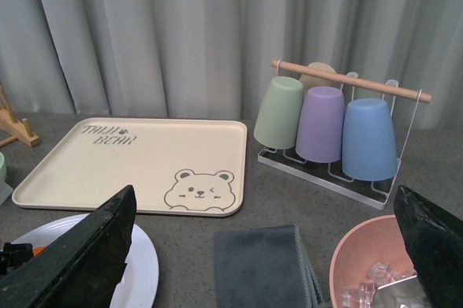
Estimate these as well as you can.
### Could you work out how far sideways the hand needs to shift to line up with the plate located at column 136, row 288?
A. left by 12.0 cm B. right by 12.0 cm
A

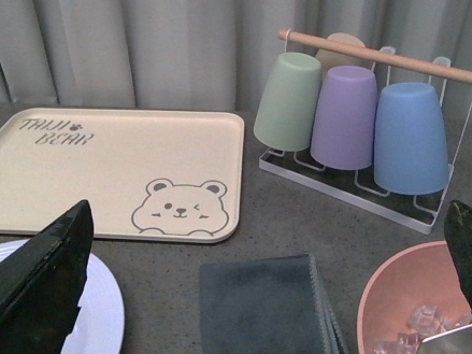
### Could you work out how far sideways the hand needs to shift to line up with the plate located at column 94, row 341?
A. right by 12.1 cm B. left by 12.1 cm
B

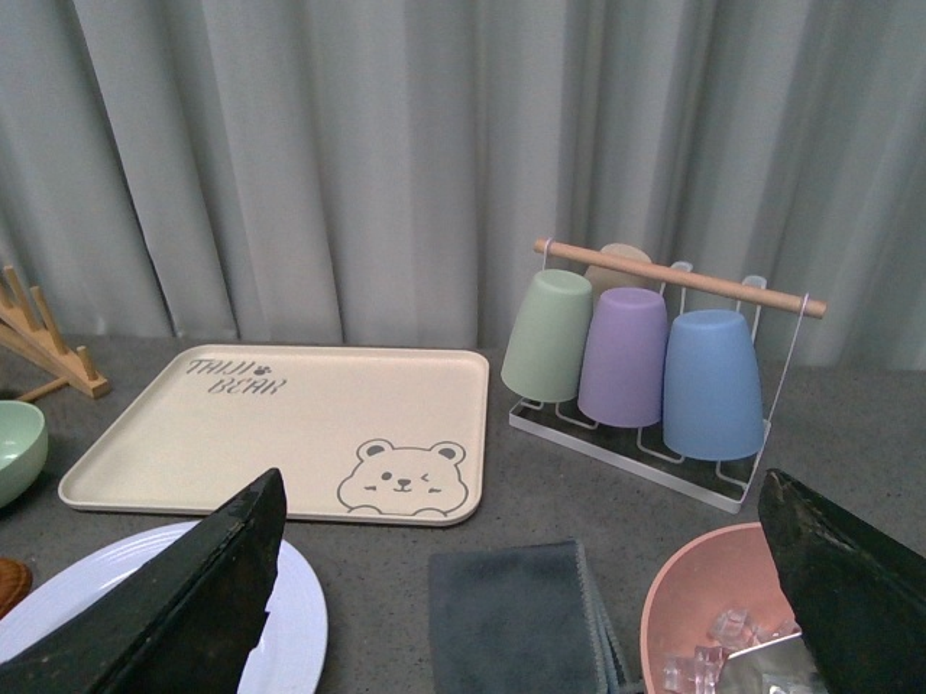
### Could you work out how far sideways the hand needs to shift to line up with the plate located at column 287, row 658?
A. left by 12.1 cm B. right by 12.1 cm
A

